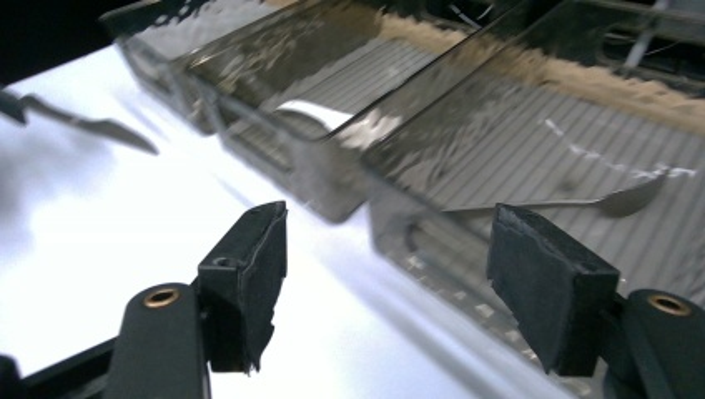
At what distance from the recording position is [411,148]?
21.6 cm

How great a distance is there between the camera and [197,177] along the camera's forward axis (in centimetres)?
30.3

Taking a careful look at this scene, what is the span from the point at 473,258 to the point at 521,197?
11.7 cm

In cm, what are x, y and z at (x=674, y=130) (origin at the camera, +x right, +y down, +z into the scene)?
(25.4, -5.4, 28.3)

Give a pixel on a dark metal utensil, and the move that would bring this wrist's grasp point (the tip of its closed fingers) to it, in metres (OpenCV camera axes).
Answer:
(619, 200), offset (0.163, -0.006, 0.118)

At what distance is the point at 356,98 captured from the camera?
35.3cm

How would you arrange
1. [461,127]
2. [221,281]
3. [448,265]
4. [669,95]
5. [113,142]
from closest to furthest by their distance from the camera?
1. [221,281]
2. [448,265]
3. [461,127]
4. [669,95]
5. [113,142]

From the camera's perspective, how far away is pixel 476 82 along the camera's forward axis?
0.240 meters

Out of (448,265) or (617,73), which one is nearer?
(448,265)

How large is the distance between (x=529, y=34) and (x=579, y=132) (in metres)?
0.089

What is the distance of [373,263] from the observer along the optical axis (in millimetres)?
228

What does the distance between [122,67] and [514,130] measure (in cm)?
46.8

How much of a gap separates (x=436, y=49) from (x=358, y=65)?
3.45 inches

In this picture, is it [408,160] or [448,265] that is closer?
[448,265]

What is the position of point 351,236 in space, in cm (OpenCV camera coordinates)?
(0.0, 2.5, 24.4)

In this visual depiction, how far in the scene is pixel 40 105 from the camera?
1.321 ft

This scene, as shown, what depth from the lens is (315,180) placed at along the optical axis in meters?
0.225

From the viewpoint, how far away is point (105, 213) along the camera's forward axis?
0.940ft
